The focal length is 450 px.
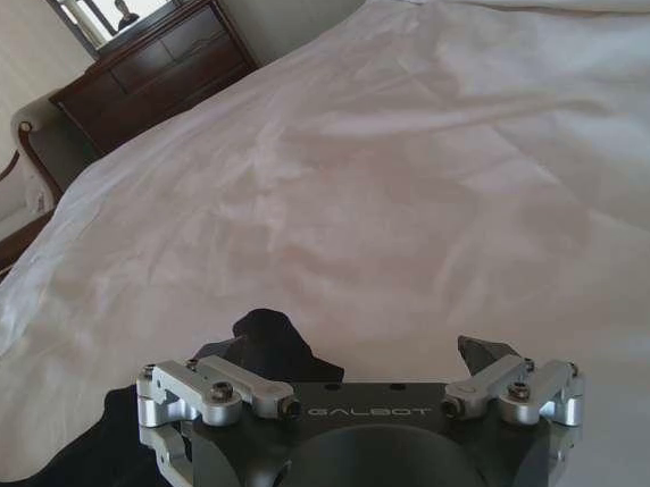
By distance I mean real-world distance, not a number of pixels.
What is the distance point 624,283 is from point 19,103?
3703 mm

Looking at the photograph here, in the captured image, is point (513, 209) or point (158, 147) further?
point (158, 147)

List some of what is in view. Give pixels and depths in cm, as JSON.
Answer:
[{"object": "white sheet", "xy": [428, 170], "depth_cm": 43.1}]

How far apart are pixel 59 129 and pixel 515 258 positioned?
3088 millimetres

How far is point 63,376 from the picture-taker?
0.466 m

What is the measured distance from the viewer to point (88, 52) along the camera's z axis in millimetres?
2910

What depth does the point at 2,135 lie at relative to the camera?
10.230 feet

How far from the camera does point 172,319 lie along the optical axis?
0.447m

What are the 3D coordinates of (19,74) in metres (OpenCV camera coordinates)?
(-2.012, -1.119, 2.942)

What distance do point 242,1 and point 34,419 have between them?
10.025 ft

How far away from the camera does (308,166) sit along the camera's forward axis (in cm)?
54.7

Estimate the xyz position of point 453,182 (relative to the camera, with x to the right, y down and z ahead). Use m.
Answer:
(0.117, -0.056, 0.400)

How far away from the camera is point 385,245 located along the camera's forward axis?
383 millimetres

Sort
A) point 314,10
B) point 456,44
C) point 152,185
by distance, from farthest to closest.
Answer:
point 314,10 → point 152,185 → point 456,44

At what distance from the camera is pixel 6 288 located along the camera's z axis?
2.918 ft

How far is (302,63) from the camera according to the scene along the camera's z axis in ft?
3.503

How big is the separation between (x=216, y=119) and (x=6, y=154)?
2990mm

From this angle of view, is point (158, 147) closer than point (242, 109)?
No
